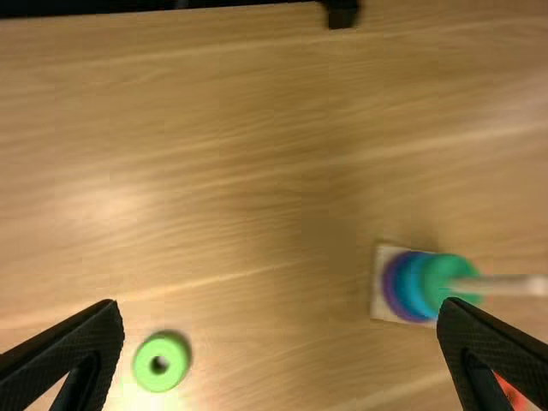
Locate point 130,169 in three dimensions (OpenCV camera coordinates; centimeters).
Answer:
(-16.6, -3.8, 38.0)

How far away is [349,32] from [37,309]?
0.508 meters

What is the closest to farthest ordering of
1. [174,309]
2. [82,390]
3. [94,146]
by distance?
[82,390], [174,309], [94,146]

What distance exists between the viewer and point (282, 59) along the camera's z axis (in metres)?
0.443

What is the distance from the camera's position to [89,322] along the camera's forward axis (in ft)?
0.235

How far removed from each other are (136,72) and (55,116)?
0.106 metres

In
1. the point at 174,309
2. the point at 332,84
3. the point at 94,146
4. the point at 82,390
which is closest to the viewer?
the point at 82,390

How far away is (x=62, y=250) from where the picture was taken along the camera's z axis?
1.147ft

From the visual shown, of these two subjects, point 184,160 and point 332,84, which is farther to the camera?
point 332,84

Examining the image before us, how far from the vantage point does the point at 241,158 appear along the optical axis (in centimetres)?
40.3

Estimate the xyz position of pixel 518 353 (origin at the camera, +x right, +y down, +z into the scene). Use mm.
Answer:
(44, 27, 60)

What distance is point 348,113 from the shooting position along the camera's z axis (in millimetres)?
439

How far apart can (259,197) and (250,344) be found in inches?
6.42

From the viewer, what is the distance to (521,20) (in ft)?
1.728

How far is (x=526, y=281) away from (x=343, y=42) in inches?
14.68

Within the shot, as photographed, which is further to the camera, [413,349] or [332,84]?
[332,84]

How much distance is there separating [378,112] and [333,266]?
21.5cm

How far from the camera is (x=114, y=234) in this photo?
1.186ft

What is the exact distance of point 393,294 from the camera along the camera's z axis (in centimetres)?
35.1

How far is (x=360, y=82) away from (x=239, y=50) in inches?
6.56

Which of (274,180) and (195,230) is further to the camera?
(274,180)

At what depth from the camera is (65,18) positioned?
1.343 ft

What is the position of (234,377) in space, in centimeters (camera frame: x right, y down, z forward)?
(-4.5, 18.1, 34.7)
